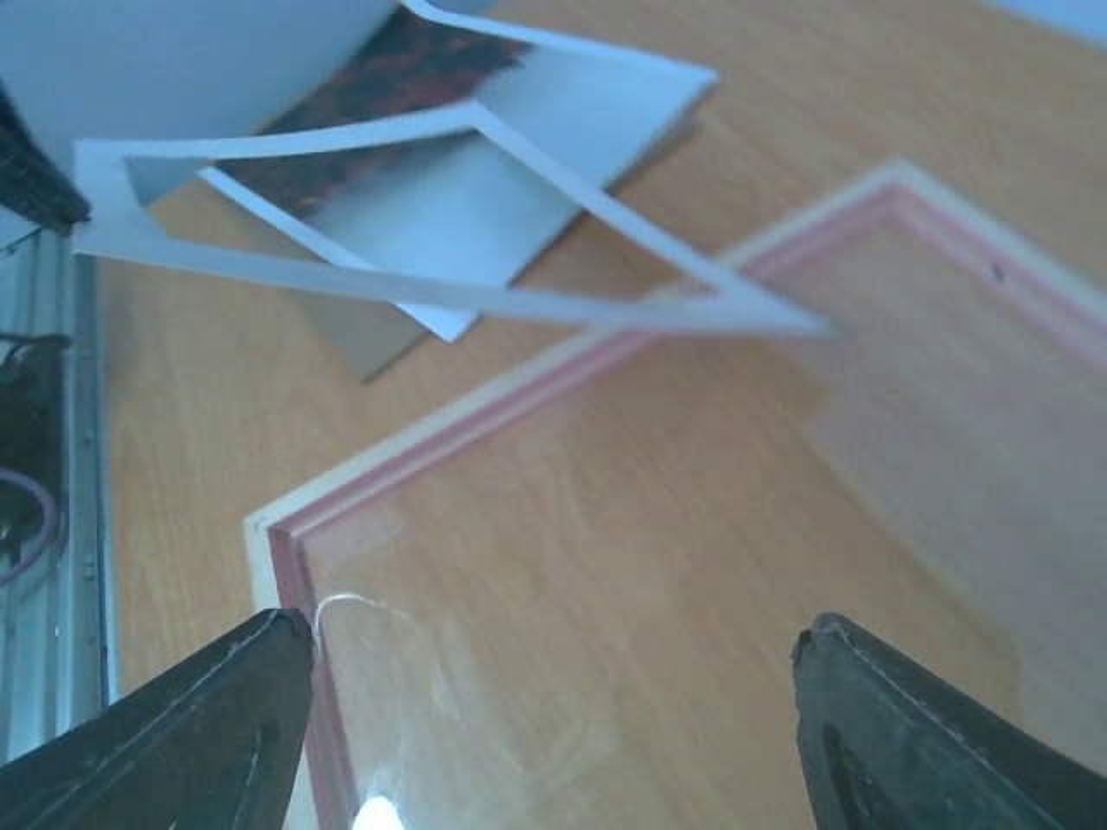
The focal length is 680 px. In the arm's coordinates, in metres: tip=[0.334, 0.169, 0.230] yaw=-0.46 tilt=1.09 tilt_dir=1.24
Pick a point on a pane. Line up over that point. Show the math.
Pane: pixel (594, 588)
Going straight down, the gripper lands at: (687, 810)
Error right in the image ≈ -0.034 m
Error up in the image ≈ 0.094 m
Image right, in the arm's axes = (cos(yaw), sin(yaw)) = (cos(-0.46), sin(-0.46)) = (0.896, -0.444)
Image up, in the arm's axes = (-sin(yaw), cos(yaw)) = (0.444, 0.896)
Move = error right × image right + error up × image up = -0.034 × (0.896, -0.444) + 0.094 × (0.444, 0.896) = (0.011, 0.099) m
Target = tip + move = (0.334, 0.169) + (0.011, 0.099) = (0.345, 0.268) m
Length of the move = √(0.011² + 0.099²) = 0.100 m
Lined up before moving (within 0.02 m)? 0.100 ≥ 0.02, so no
